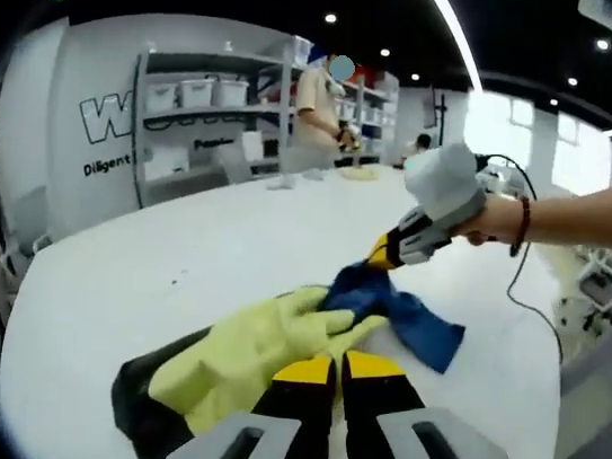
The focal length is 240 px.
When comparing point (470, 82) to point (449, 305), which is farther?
point (470, 82)

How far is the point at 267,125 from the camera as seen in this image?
302.9cm

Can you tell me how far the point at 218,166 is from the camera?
2.07m

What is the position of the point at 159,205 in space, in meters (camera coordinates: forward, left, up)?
(0.800, 0.569, 0.098)

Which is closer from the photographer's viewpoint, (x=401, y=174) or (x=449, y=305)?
(x=449, y=305)

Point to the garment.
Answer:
(258, 341)

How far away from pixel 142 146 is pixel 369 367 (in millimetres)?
2015

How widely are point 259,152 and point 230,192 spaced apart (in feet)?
5.36

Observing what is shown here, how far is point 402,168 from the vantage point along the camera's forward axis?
5.823 ft

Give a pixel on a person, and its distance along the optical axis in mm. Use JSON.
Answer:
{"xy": [320, 115], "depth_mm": 1468}

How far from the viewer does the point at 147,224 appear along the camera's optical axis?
2.017 ft

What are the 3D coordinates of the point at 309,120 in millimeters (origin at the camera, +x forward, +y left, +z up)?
(1398, -8, 687)

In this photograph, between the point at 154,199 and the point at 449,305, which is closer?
the point at 449,305

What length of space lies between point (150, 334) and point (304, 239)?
0.37 meters

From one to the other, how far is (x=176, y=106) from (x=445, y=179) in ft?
7.42

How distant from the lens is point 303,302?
261 mm

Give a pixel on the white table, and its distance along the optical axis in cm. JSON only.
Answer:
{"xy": [168, 267], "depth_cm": 40.4}

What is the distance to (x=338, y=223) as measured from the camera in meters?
0.62

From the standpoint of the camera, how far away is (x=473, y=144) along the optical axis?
4040 mm

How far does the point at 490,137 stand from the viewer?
3737 millimetres
